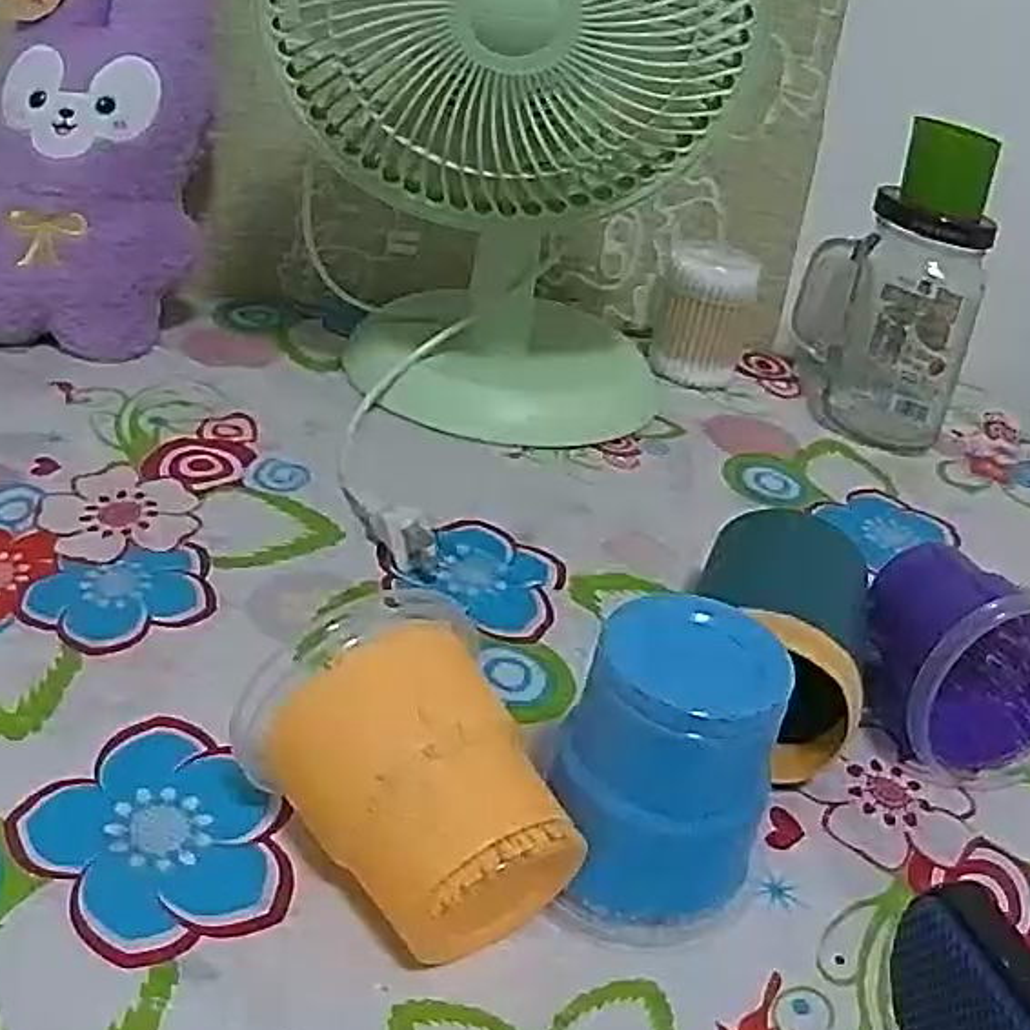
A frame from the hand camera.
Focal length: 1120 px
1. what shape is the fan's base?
round, like a shallow dome
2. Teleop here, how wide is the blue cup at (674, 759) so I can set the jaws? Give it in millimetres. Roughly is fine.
Maybe 60 mm.
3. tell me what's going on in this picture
a few colourful cups sit on a flowery tablecloth, with a desk fan, a plush toy, a tub of cotton swabs and a glass mug jar behind them.
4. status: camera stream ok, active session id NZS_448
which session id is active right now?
the active session id is NZS_448.
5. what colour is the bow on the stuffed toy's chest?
the bow is gold.
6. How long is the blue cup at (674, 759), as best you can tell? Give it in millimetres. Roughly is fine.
About 94 mm.
